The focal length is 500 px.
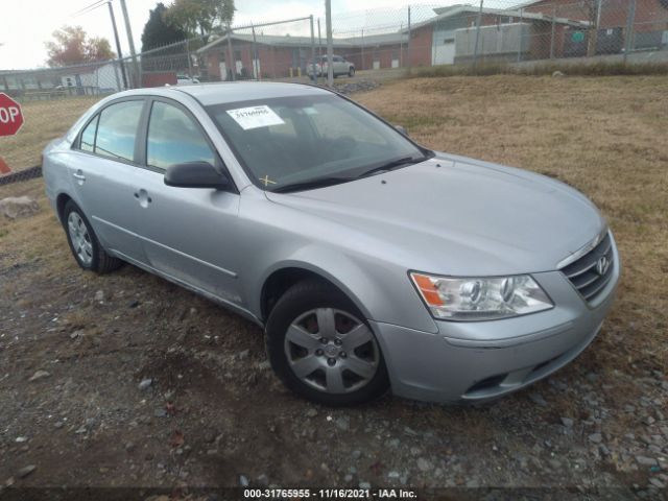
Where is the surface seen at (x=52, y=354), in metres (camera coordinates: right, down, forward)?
(-1.88, 0.69, 3.32)

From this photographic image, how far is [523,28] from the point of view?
20.2 metres

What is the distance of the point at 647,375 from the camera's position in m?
2.69

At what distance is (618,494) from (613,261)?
117 cm

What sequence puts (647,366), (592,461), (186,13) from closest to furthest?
(592,461)
(647,366)
(186,13)

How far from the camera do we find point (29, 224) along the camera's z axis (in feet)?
20.8

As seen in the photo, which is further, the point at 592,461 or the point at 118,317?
the point at 118,317

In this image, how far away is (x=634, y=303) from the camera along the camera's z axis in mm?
3326

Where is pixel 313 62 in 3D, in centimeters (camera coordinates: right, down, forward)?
(-49, -457, 1208)

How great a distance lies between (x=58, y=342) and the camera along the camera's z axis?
3.45 metres

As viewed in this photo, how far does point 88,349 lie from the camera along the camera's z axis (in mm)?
3330

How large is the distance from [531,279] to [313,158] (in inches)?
59.4

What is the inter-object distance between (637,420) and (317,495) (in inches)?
61.9

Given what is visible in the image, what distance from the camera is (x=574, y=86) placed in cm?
1196

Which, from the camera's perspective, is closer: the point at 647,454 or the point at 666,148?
the point at 647,454

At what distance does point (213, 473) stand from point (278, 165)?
1638 mm

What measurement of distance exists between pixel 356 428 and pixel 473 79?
42.0ft

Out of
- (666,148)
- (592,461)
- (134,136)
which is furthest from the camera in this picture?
(666,148)

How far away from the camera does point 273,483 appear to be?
2.17 m

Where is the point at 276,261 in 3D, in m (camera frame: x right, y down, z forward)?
(-0.29, 0.05, 2.49)

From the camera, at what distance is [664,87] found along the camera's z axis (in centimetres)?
1084

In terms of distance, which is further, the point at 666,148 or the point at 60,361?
the point at 666,148

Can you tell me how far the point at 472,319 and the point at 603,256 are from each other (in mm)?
956
